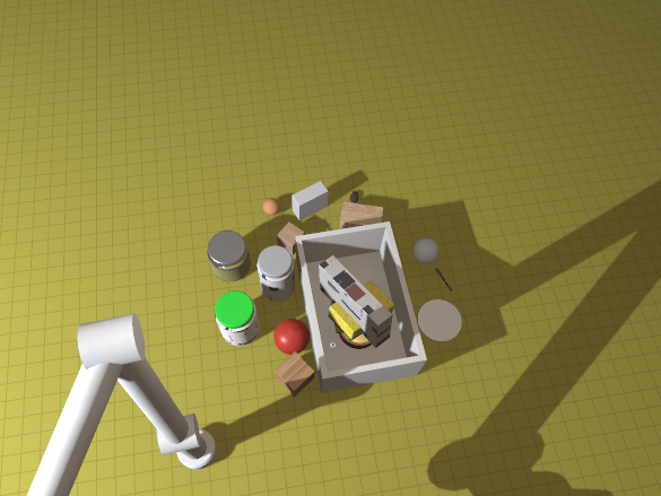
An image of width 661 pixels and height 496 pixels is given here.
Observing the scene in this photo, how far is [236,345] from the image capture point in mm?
1245

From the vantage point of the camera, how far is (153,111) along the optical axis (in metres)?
1.511

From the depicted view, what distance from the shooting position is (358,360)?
124.9cm

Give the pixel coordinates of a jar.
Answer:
(228, 255)

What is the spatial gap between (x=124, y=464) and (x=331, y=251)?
0.591m

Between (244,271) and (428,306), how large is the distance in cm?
40.5

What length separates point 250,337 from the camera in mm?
1226

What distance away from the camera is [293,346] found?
1.201 m

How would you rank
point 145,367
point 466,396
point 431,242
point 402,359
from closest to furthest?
point 145,367
point 402,359
point 466,396
point 431,242

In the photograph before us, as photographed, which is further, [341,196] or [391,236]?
[341,196]

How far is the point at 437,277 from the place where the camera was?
1.341 m

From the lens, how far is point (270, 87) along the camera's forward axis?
5.110ft

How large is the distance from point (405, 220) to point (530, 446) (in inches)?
21.52

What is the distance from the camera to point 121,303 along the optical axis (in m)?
1.287

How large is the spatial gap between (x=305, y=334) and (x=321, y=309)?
98mm

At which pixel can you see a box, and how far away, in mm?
(310, 200), 1335 mm

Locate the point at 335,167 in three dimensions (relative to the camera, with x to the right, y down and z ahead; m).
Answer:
(0.011, -0.194, 1.457)

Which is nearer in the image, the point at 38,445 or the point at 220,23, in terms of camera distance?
the point at 38,445

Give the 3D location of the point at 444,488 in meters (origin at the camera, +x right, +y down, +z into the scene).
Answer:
(0.217, 0.458, 1.150)
